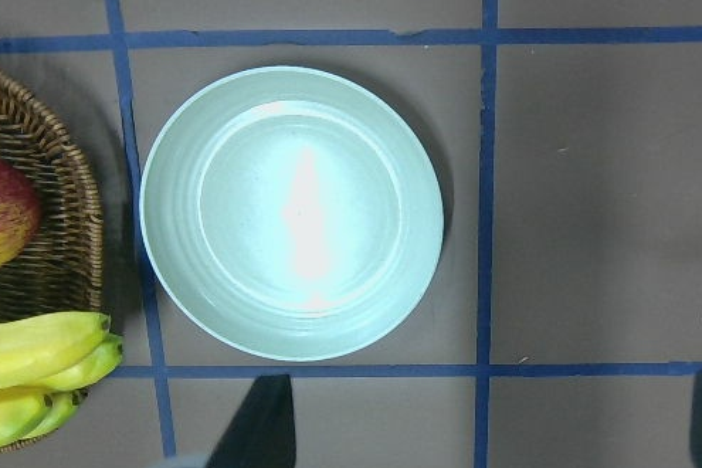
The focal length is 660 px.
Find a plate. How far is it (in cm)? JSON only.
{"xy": [292, 197], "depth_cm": 44.7}
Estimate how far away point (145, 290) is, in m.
0.473
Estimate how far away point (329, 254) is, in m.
0.457
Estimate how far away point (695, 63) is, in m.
0.430
